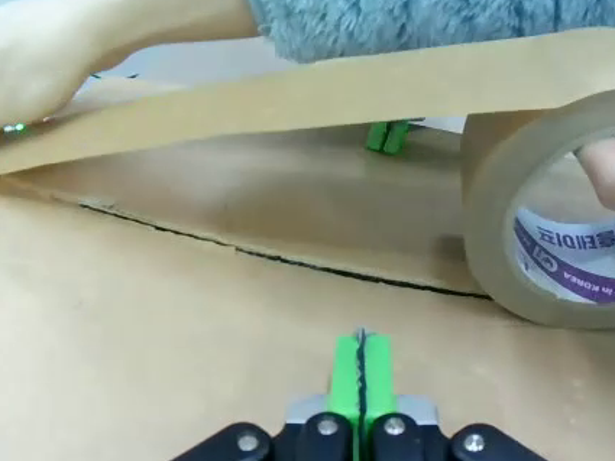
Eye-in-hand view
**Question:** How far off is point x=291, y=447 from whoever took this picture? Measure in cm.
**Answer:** 10.0 centimeters from the camera.

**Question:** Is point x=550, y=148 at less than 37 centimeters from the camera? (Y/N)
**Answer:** Y.

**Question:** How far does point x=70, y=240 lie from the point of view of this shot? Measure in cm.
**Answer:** Looks like 18.4 centimeters.

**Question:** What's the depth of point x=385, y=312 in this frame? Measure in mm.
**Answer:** Point x=385, y=312 sits about 174 millimeters away.

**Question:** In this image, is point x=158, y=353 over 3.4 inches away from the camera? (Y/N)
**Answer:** Y.

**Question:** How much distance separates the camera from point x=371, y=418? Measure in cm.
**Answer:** I'd say 10.9 centimeters.

